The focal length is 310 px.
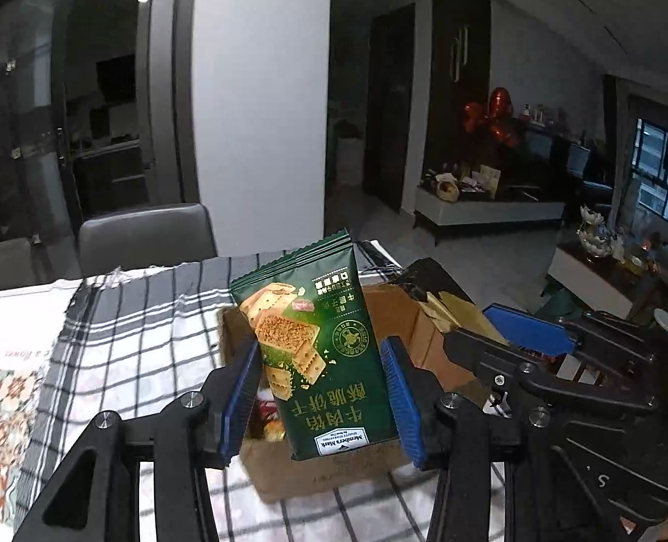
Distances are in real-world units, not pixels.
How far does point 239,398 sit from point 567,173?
395.3cm

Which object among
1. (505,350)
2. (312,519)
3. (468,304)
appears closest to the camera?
(505,350)

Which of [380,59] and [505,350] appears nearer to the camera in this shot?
[505,350]

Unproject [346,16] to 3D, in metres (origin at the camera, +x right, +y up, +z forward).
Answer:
(0.180, 2.855, 2.562)

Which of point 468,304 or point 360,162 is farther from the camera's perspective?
point 360,162

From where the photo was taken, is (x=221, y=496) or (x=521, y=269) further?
(x=521, y=269)

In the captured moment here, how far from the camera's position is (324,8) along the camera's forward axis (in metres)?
0.980

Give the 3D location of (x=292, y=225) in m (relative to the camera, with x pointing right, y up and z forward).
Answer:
(-0.205, 0.227, 1.515)

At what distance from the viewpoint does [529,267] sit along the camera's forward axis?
2182 mm

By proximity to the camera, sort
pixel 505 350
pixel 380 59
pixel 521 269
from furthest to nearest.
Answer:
pixel 380 59 > pixel 521 269 > pixel 505 350

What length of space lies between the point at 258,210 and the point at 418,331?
47.07 inches

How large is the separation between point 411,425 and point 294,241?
151.6 cm

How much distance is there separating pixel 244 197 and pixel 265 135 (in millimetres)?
309

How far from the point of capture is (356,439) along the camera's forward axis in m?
0.108

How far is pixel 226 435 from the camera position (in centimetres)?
6.8

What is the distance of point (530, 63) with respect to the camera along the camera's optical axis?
210.8 cm

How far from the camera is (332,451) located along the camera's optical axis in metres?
0.108

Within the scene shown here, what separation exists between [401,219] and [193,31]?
7.682 ft

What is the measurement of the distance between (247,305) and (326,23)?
142.7 centimetres

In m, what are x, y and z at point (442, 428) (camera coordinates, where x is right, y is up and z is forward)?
(0.030, -0.043, 0.072)

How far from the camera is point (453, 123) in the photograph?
222.0cm

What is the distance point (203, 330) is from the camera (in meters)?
0.457

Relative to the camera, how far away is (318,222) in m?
1.548
